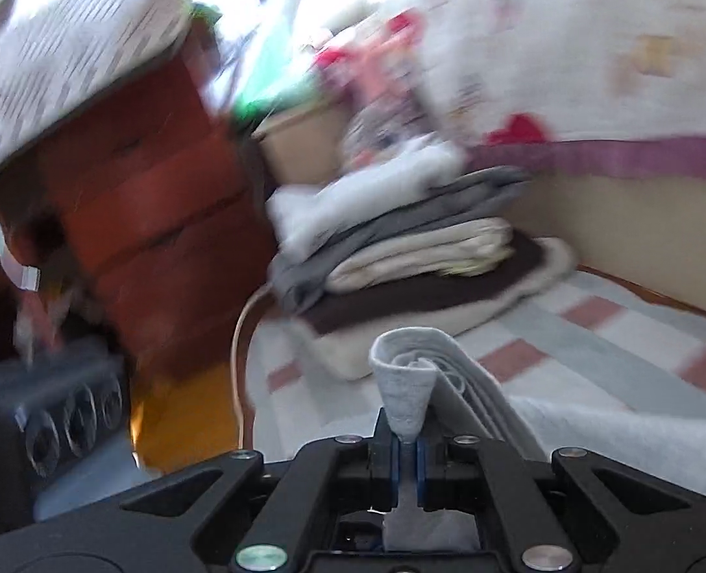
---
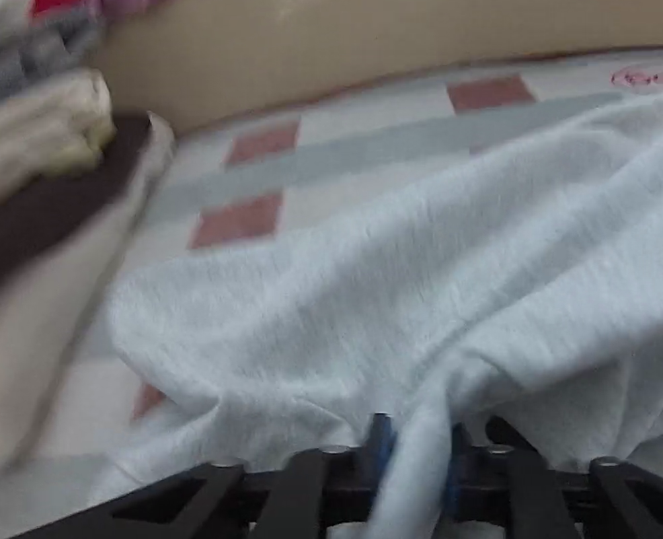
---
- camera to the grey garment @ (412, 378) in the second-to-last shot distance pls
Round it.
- It's about 5 inches away.
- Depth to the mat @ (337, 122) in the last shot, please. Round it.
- It's about 17 inches away.
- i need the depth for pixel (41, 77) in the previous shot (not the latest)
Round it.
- Approximately 36 inches.
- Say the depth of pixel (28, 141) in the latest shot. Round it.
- Around 11 inches.
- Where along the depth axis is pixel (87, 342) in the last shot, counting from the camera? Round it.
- It's 12 inches away.
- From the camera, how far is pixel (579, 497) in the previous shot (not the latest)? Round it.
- About 3 inches from the camera.
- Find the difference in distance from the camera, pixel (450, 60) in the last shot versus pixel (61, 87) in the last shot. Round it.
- That's about 6 inches.
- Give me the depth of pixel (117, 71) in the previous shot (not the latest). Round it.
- Around 35 inches.
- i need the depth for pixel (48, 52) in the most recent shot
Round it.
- 12 inches, roughly.
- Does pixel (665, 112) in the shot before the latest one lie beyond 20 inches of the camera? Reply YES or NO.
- NO
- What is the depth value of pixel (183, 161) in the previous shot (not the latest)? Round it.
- Looks like 35 inches.
